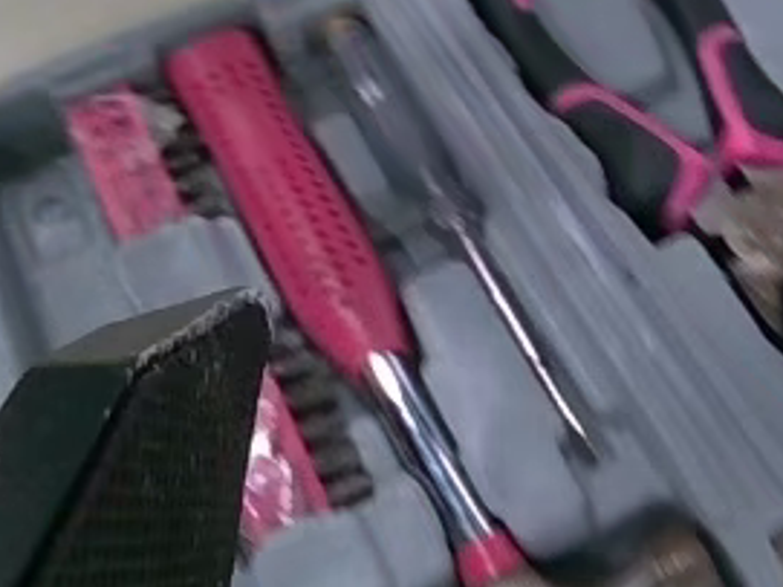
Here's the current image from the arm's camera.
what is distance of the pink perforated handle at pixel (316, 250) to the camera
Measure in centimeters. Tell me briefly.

The pink perforated handle at pixel (316, 250) has a depth from the camera of 24.7cm.

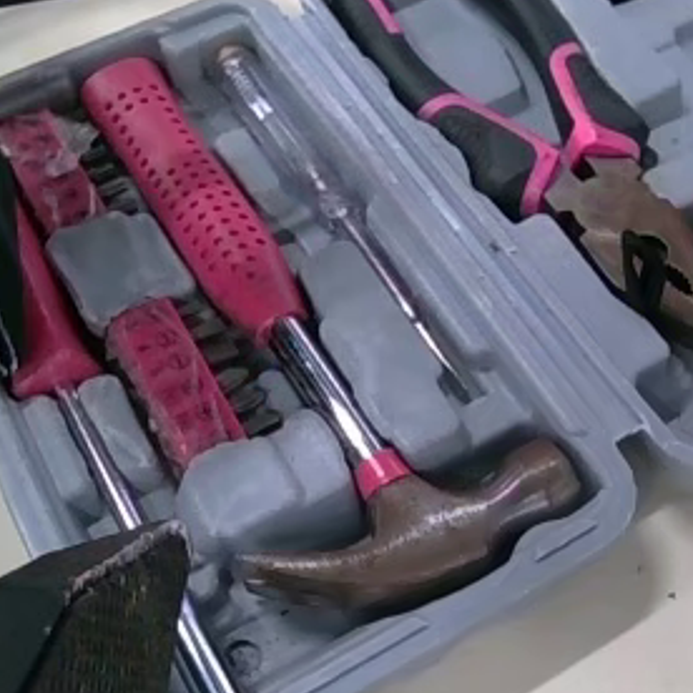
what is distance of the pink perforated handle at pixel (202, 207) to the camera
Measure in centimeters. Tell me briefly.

The pink perforated handle at pixel (202, 207) has a depth from the camera of 25.1cm.

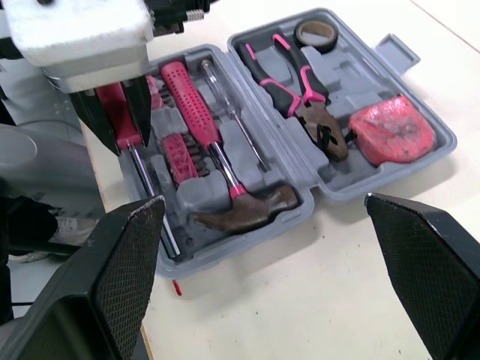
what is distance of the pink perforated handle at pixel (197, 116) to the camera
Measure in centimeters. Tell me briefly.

The pink perforated handle at pixel (197, 116) has a depth from the camera of 24.8cm.

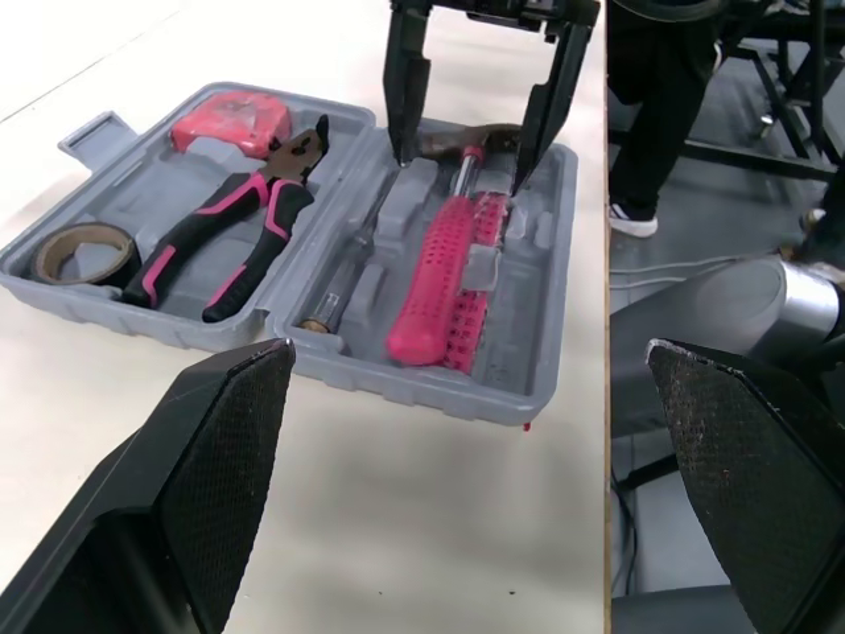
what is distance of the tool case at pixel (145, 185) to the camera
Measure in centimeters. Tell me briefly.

The tool case at pixel (145, 185) has a depth from the camera of 28.0cm.

